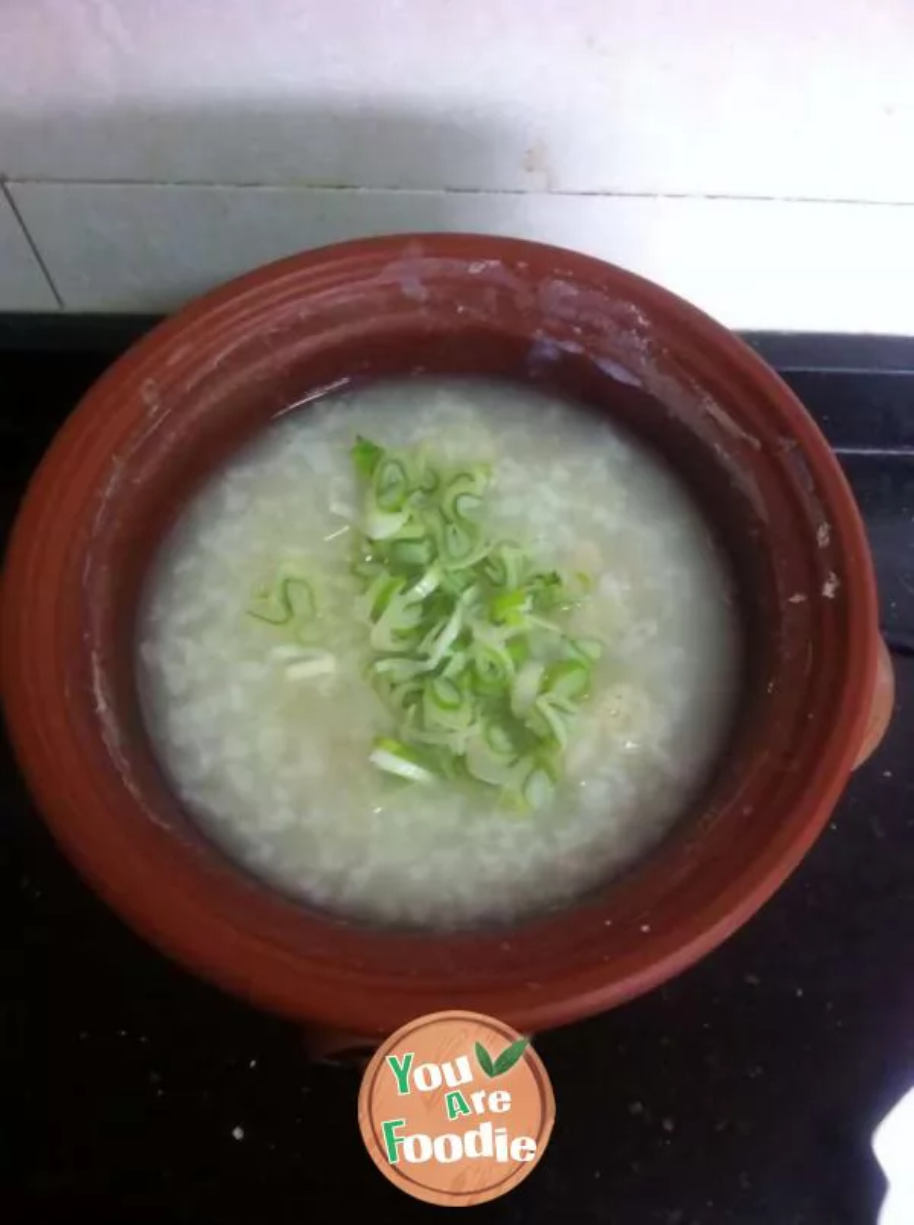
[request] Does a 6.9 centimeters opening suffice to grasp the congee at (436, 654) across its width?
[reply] Nope.
